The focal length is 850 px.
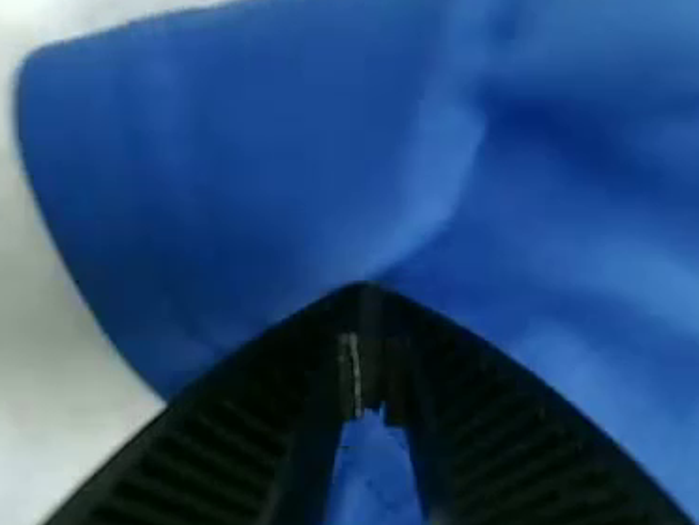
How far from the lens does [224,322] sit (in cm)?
12.9

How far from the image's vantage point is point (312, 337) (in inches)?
4.66

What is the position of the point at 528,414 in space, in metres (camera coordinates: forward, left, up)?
(0.102, -0.021, -0.018)

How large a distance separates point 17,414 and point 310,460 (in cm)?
5.5

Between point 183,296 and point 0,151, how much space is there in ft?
0.10

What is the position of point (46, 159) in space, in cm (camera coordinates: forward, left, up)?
(11.5, 4.0, 1.4)

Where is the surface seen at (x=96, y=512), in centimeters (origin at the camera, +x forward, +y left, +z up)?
(8.9, 2.5, -2.4)

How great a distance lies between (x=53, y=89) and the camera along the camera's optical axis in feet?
0.36

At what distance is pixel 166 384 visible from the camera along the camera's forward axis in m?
0.13

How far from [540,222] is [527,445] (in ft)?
0.13

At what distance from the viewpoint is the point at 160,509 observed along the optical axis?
9.0 centimetres

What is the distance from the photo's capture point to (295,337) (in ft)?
0.39

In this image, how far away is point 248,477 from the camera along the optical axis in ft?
0.31

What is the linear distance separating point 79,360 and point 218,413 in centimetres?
3.7

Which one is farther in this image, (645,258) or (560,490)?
(645,258)

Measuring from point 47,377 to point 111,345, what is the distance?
11mm

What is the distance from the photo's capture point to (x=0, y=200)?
0.12m

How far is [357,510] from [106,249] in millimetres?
57

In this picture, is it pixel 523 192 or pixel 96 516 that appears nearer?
pixel 96 516

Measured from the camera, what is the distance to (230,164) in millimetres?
116
